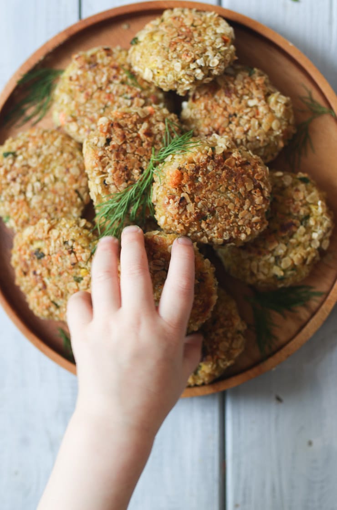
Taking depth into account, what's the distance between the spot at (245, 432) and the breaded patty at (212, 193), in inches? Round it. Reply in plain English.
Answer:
It comes to 7 inches.
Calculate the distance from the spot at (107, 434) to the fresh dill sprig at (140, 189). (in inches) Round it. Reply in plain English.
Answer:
About 5 inches apart.
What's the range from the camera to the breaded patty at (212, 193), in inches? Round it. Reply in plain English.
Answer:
Somewhere near 15 inches.
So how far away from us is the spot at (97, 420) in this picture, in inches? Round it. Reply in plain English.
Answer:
Depth: 13 inches.
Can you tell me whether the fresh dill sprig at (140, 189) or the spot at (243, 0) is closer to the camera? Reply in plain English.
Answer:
The fresh dill sprig at (140, 189) is nearer.
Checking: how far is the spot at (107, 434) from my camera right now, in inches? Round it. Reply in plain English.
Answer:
It's about 13 inches away.
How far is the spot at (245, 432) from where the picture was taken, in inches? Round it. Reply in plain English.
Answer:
18 inches from the camera.
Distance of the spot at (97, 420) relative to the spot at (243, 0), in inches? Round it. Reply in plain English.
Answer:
Approximately 11 inches.
